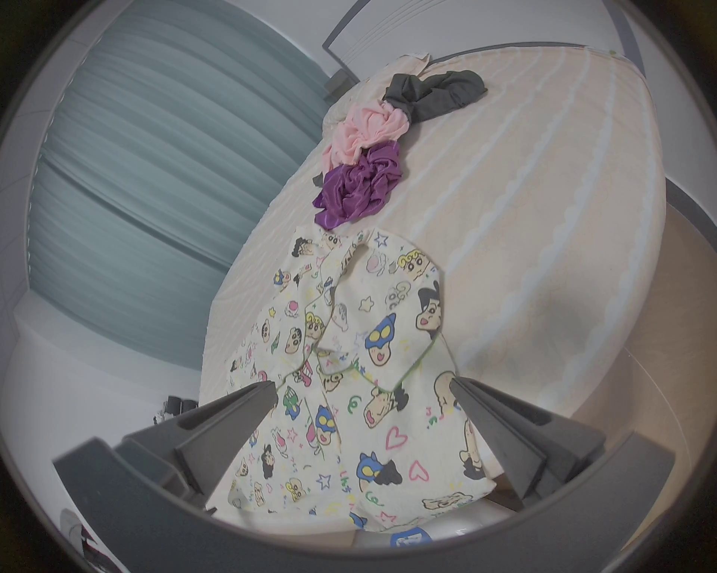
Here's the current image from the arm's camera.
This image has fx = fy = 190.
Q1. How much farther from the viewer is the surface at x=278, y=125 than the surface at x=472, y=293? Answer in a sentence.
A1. The surface at x=278, y=125 is farther by 91 cm.

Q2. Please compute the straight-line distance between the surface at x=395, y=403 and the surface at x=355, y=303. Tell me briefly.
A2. Around 14 cm.

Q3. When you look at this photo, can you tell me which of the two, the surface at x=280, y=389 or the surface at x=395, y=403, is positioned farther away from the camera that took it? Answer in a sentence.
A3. My answer is the surface at x=280, y=389.

